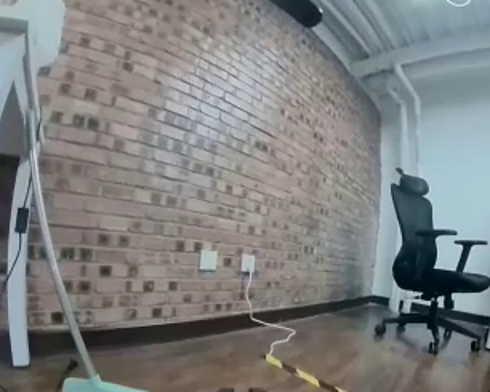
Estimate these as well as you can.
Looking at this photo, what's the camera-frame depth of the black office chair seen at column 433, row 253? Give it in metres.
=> 1.429 m
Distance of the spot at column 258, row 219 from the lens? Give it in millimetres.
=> 1355 mm
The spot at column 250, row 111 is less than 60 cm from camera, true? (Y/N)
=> N
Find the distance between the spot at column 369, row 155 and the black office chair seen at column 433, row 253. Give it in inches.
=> 53.3 in
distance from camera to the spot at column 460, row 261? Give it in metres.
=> 1.338 m
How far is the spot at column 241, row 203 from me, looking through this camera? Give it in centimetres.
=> 128.2 cm
